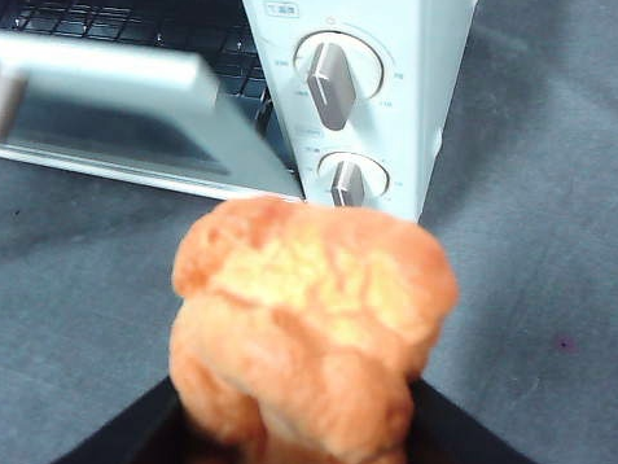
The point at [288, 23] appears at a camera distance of 8.9 in.
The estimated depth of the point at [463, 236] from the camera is 14.4 in.
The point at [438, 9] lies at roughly 9.2 in from the camera.
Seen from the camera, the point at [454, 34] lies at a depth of 12.3 in.
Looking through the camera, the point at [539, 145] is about 15.4 in away.
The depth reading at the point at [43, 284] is 15.3 in.
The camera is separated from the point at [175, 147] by 13.6 in.
